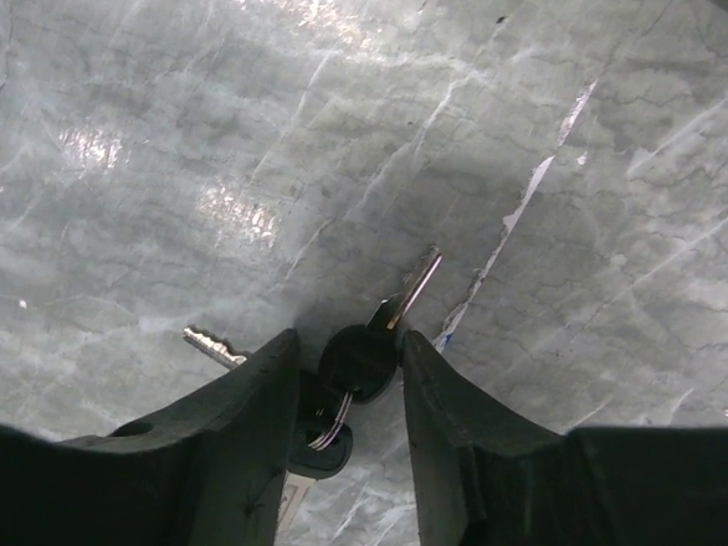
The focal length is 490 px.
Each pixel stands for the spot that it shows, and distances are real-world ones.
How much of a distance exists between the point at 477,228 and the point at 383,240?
0.027 metres

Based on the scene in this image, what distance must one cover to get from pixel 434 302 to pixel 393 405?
0.123 feet

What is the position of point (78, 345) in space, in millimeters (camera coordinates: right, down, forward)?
(-92, 23, 156)

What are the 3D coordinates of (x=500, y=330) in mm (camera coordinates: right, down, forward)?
(41, 18, 149)

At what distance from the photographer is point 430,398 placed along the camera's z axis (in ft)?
0.293

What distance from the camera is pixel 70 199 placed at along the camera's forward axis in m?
0.142

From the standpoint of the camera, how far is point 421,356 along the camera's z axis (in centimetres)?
11.5

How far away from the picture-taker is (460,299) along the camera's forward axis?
0.146m

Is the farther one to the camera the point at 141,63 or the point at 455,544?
the point at 141,63

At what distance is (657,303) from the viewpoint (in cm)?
14.4

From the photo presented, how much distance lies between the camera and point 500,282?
0.144 m

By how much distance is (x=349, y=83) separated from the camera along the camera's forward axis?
0.427ft

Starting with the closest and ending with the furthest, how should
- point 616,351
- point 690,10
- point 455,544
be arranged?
1. point 455,544
2. point 690,10
3. point 616,351

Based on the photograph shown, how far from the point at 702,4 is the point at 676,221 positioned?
55mm

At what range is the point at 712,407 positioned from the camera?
153 millimetres

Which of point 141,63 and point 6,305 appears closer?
point 141,63

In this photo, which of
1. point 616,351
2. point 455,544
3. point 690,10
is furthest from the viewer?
point 616,351

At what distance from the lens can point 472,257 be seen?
0.467 ft

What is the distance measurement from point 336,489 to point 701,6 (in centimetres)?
17.7

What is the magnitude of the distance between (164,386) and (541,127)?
13.9cm

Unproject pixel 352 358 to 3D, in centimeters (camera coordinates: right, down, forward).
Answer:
(-0.3, 2.6, 14.7)

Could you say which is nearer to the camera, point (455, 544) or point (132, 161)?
point (455, 544)
